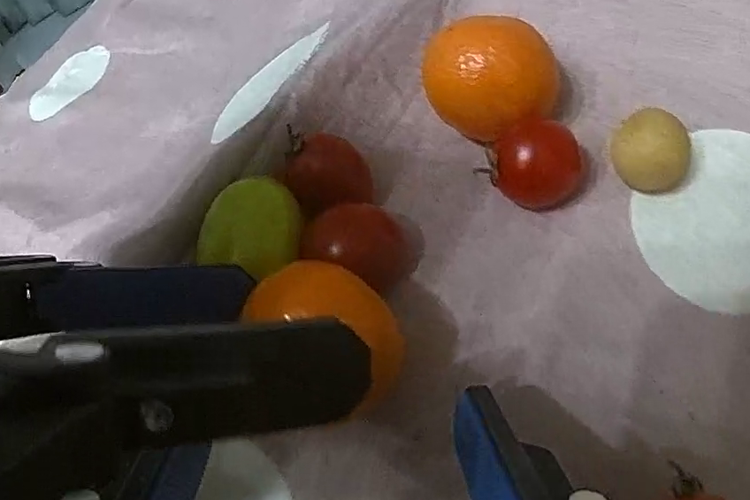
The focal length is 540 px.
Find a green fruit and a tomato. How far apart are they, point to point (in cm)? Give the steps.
Green fruit: at (253, 223), depth ≈ 16.2 cm
Tomato: at (361, 239), depth ≈ 15.7 cm
Gap in the image plane ≈ 3.3 cm
Depth gap = 16.2 − 15.7 = 0.5 cm
Distance = √(gap in the image plane² + depth gap²) = √(3.3² + 0.5²) = 3.3 cm
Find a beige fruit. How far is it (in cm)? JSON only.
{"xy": [651, 147], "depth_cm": 14.1}
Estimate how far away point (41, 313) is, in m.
0.12
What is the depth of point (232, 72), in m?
0.26
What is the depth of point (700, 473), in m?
0.11
